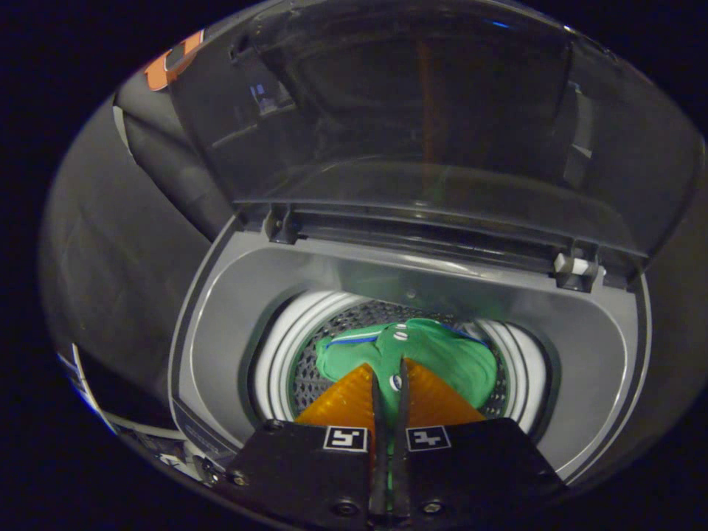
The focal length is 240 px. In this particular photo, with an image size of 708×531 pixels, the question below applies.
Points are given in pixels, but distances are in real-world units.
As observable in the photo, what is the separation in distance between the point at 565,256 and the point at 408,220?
11.8 centimetres

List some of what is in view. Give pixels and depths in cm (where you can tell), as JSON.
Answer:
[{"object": "green garment", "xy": [445, 354]}, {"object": "washer", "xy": [224, 310], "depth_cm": 19.7}, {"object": "raised lid", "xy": [431, 118], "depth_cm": 9.7}, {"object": "washing machine drum", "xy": [297, 369]}]

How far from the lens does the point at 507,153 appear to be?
9.5 centimetres

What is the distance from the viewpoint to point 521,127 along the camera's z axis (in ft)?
0.253

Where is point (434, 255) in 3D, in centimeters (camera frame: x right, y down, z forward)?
(5.4, -0.8, 15.3)

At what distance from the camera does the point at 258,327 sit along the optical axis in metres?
0.218

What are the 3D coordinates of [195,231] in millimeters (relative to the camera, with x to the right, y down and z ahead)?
(-628, -149, 763)

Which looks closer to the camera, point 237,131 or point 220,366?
point 237,131

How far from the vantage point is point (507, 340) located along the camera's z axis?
0.160 metres

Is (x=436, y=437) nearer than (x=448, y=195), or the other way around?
(x=436, y=437)

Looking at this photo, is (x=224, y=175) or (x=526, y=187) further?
(x=224, y=175)

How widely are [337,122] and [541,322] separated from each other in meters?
0.224

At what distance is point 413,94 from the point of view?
0.086 m

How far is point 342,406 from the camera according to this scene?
0.287ft

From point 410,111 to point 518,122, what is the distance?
0.189 ft

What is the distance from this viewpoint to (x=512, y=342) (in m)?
0.157

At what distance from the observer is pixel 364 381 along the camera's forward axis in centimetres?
11.0

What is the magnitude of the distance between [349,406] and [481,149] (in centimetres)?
16.3
